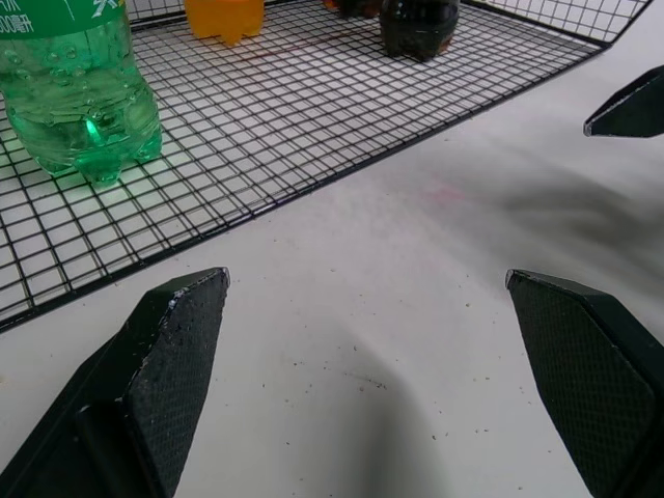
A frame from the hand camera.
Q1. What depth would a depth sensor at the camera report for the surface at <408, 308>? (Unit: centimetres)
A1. around 14.9 centimetres

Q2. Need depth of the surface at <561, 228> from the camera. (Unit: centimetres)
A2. around 18.4 centimetres

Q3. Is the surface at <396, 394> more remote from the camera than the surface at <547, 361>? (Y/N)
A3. Y

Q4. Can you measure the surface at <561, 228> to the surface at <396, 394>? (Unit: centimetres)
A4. around 11.6 centimetres

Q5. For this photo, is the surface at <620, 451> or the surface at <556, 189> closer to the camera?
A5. the surface at <620, 451>

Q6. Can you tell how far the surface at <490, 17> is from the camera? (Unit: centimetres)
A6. around 39.7 centimetres

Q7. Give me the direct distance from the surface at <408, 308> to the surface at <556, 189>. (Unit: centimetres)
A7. around 11.5 centimetres

